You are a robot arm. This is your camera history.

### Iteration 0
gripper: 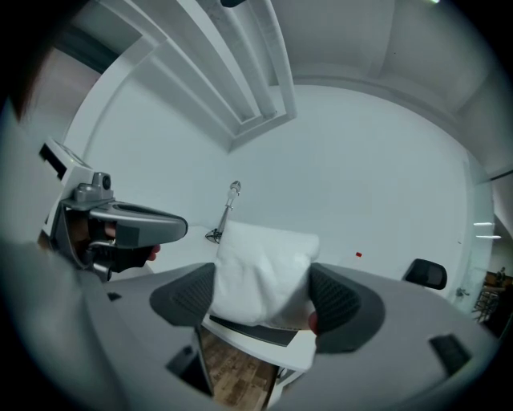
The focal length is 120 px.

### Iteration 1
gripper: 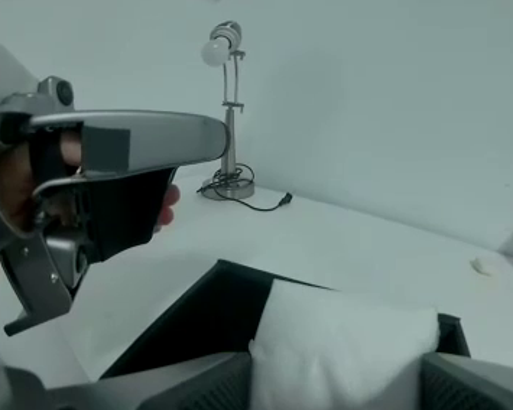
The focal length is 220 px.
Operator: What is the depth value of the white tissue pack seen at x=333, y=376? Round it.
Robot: About 6 centimetres.
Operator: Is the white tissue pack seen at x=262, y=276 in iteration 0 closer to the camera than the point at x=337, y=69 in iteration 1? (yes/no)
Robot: Yes.
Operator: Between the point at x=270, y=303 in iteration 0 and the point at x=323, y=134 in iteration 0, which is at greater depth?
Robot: The point at x=323, y=134 in iteration 0.
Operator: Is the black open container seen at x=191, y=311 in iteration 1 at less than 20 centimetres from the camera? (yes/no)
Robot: Yes.
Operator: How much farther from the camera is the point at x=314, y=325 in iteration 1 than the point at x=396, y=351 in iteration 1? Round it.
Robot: About 2 centimetres.
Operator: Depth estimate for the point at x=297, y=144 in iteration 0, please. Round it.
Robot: About 84 centimetres.
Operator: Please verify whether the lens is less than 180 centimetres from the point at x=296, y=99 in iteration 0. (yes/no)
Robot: Yes.
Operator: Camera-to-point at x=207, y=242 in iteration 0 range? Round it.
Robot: About 69 centimetres.
